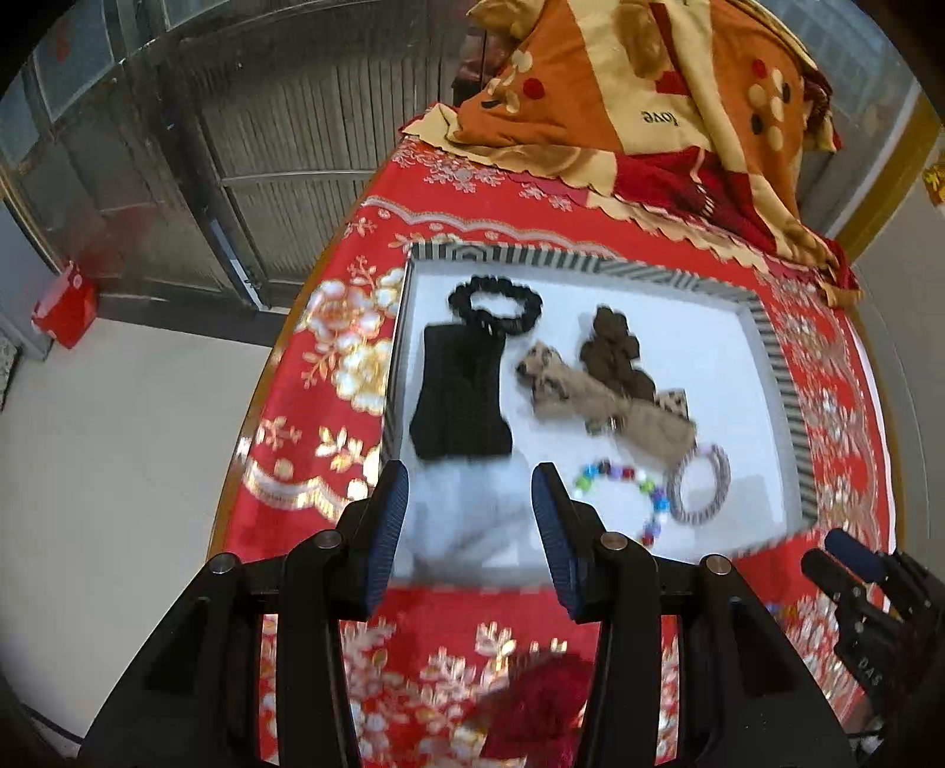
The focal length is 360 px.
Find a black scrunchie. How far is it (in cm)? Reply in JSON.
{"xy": [460, 299], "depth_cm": 25.2}
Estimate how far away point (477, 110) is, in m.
0.38
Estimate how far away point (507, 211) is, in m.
0.33
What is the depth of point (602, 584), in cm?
6.7
